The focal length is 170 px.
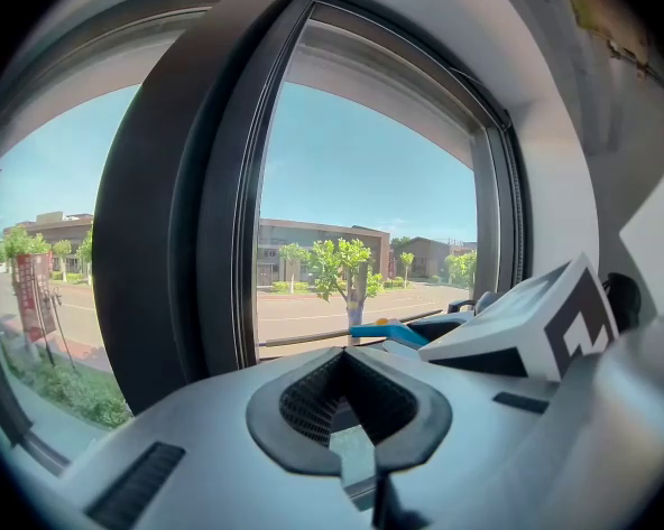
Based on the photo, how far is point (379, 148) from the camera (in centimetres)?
41.3

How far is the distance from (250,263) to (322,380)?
0.131 metres

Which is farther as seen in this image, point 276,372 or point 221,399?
point 276,372

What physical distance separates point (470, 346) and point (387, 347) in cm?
12.6

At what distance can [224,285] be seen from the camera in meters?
0.139

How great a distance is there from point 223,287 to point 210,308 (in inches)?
1.00

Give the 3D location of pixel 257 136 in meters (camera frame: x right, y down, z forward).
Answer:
(-0.082, -0.140, 0.150)

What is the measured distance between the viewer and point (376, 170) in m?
0.420

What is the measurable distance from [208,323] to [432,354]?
0.593 ft

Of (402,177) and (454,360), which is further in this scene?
(402,177)

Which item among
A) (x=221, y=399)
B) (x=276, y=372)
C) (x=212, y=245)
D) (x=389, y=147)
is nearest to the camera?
(x=221, y=399)

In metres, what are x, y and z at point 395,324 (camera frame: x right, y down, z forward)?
(0.084, 0.080, 0.210)

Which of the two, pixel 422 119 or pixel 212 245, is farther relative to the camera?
pixel 422 119

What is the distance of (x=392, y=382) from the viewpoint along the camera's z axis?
62 mm

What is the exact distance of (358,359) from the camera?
0.085m

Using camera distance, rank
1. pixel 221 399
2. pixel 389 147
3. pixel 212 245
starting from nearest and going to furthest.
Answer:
pixel 221 399, pixel 212 245, pixel 389 147

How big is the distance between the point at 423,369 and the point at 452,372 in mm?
14

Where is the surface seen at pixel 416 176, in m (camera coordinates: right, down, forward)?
(0.263, -0.280, 0.459)

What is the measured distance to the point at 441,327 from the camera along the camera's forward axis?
0.169m

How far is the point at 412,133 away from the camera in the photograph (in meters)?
0.432

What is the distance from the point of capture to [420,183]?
46.6 centimetres

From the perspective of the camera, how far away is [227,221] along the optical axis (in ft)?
0.447
